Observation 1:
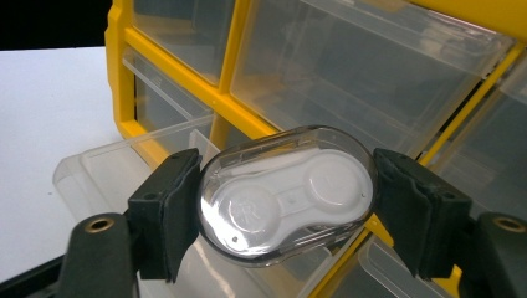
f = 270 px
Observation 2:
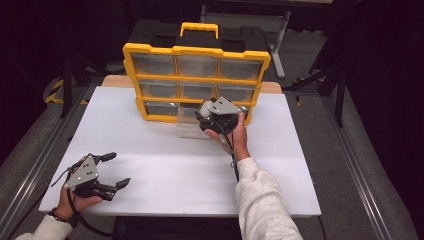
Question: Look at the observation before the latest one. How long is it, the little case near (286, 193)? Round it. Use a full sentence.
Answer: Physically, the little case near (286, 193) is about 0.05 metres in length.

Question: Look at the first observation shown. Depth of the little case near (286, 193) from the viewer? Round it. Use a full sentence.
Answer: The distance between the lens and the little case near (286, 193) is 0.07 metres.

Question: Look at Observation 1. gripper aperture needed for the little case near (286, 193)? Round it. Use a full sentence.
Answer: The real width of the little case near (286, 193) is roughly 0.03 metres.

